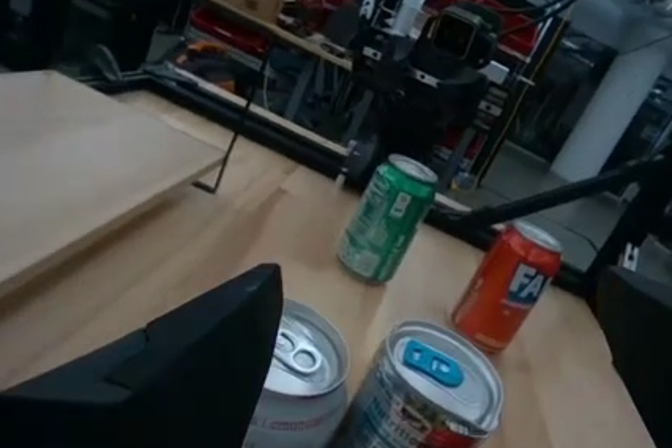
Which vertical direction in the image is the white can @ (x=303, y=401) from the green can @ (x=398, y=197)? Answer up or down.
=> down
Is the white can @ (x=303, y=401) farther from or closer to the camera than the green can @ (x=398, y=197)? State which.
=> closer
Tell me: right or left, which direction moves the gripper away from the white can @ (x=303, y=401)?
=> right
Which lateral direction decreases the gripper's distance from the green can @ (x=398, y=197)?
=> left
